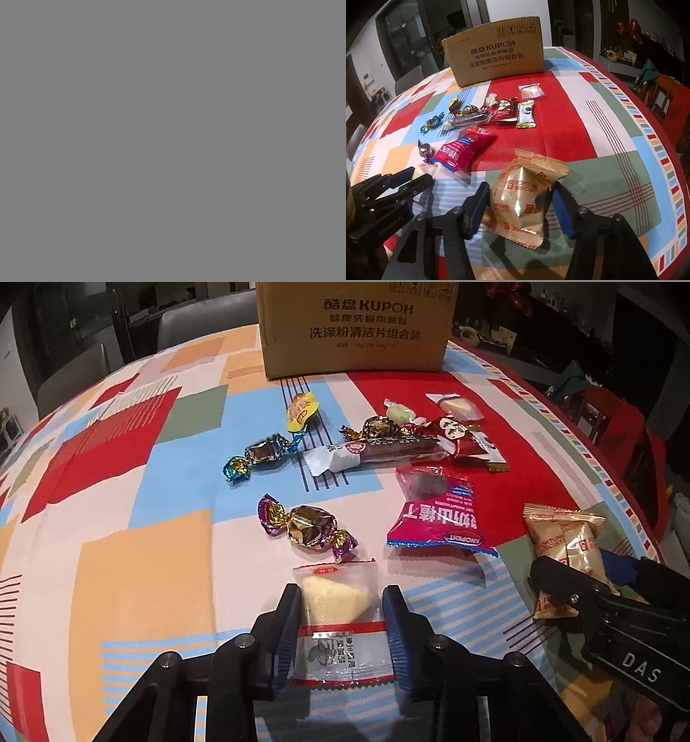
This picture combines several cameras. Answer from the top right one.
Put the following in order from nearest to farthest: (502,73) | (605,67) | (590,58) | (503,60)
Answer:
(503,60)
(502,73)
(605,67)
(590,58)

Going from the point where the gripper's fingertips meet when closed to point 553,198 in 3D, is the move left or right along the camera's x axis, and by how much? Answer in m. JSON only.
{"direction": "right", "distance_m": 0.027}

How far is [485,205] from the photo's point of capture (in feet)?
0.322

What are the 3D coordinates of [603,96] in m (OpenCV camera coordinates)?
(0.163, -0.101, 0.206)

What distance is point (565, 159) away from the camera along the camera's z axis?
5.59 inches

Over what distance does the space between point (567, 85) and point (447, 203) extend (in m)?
0.286

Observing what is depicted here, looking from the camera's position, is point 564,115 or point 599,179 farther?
point 564,115

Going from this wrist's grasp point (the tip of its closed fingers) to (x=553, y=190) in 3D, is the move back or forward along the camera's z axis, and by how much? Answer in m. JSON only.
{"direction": "back", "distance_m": 0.024}

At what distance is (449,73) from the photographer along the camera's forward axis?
1.554ft

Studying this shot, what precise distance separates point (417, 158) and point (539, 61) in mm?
327

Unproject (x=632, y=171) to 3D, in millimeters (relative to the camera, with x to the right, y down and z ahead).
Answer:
(135, 28, 115)

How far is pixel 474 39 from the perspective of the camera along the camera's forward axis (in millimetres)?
208

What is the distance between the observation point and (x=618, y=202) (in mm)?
100

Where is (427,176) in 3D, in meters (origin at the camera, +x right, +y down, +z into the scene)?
(-0.117, 0.035, 0.136)

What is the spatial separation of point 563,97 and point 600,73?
0.197 metres

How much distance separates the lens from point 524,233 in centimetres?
8.1

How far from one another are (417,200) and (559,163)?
0.574 ft

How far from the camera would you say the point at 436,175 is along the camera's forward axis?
15.3cm

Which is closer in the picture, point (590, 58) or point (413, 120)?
point (413, 120)

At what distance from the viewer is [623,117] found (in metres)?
0.167

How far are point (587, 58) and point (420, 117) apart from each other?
0.564m

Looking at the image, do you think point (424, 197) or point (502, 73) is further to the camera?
point (502, 73)

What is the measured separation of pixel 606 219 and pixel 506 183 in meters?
0.078

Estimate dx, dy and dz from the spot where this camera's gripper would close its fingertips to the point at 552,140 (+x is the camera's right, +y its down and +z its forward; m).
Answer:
(0.039, -0.047, 0.032)

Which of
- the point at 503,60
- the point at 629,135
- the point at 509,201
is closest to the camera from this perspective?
the point at 509,201

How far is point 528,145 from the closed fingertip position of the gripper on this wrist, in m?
0.052

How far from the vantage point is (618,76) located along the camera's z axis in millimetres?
1628
